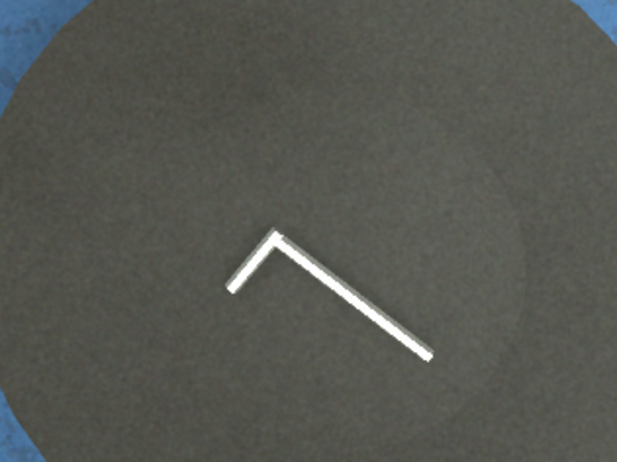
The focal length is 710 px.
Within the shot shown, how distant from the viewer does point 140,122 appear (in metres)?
0.200

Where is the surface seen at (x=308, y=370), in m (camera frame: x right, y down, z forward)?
(0.000, 0.045, 0.230)

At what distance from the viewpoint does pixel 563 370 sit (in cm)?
21.9

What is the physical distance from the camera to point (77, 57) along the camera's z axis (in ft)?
0.622

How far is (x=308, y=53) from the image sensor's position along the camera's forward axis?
19.4 centimetres

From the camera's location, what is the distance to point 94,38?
0.188 meters

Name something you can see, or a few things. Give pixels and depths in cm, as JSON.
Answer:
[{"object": "hex key", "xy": [330, 280], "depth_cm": 21.5}, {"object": "plate", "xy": [384, 177], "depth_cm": 20.8}]

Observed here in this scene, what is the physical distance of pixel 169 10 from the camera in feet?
0.609

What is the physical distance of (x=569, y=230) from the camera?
0.206 meters

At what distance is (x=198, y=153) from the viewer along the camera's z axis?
0.208 meters

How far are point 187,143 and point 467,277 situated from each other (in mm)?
94

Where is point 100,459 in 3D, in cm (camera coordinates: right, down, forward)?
(-6.6, 7.3, 23.2)
